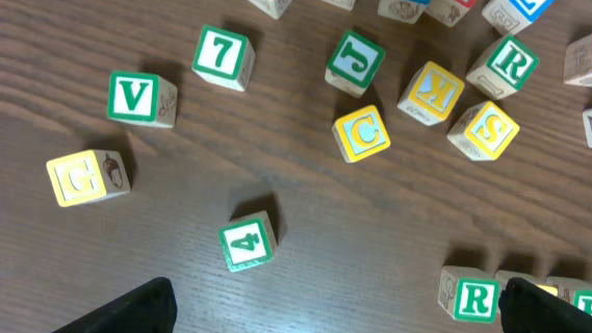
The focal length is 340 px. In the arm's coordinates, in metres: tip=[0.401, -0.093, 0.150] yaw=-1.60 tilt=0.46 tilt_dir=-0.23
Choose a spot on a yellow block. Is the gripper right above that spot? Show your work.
Yellow block: at (75, 174)
Where the gripper would land: (313, 222)
Error right in the image ≈ -0.151 m
Error up in the image ≈ 0.035 m
Image right, in the arm's axes = (cos(yaw), sin(yaw)) = (cos(-1.60), sin(-1.60)) = (-0.029, -1.000)
Image up, in the arm's axes = (-sin(yaw), cos(yaw)) = (1.000, -0.029)
Move = error right × image right + error up × image up = -0.151 × (-0.029, -1.000) + 0.035 × (1.000, -0.029) = (0.039, 0.150) m
New position = tip + move = (0.401, -0.093) + (0.039, 0.150) = (0.440, 0.057) m
Length of the move = √(0.039² + 0.150²) = 0.155 m
Lined up (within 0.02 m)? 0.155 ≥ 0.02, so no
